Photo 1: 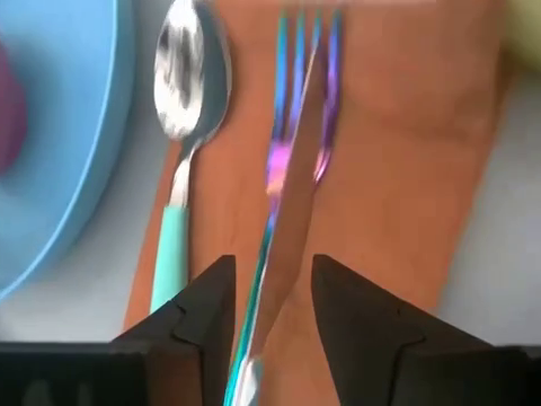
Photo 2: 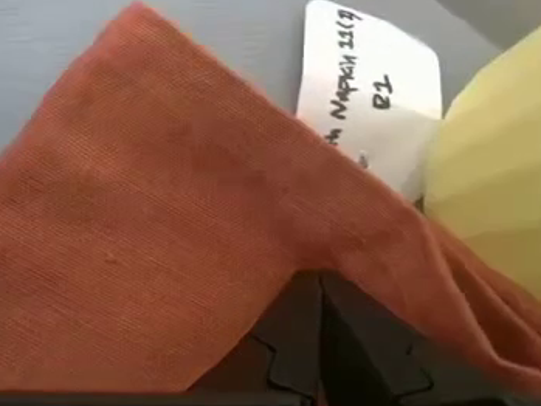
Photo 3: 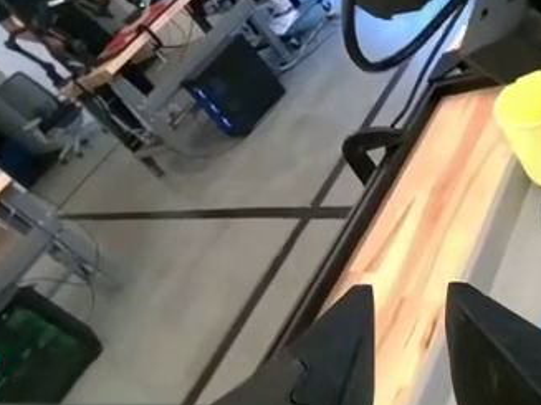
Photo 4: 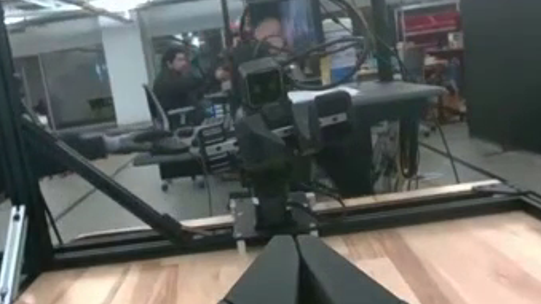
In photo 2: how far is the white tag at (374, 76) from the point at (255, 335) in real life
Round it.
I get 7 cm.

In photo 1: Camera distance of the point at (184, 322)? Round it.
I'd estimate 6 cm.

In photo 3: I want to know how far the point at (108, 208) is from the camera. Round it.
It's roughly 452 cm from the lens.

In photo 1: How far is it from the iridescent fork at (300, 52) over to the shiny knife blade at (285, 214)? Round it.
Straight line: 6 cm.

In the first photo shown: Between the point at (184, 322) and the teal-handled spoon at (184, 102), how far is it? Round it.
Straight line: 11 cm.

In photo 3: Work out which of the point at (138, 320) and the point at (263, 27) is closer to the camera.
The point at (138, 320) is the nearer one.

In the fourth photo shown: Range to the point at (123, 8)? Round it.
It's about 475 cm away.

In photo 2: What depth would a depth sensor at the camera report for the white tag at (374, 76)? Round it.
Approximately 12 cm.

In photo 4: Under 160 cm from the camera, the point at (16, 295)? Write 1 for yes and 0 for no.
1

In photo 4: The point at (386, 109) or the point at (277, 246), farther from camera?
I think the point at (386, 109).

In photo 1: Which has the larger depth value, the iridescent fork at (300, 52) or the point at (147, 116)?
I think the point at (147, 116).

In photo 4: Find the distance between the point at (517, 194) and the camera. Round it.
That's 79 cm.

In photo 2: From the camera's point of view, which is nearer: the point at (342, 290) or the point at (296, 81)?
That would be the point at (342, 290).

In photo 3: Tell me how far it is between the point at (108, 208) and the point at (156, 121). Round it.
109 cm or so.

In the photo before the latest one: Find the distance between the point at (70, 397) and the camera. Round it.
It's roughly 275 cm from the lens.

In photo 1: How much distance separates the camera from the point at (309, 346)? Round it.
Around 14 cm.

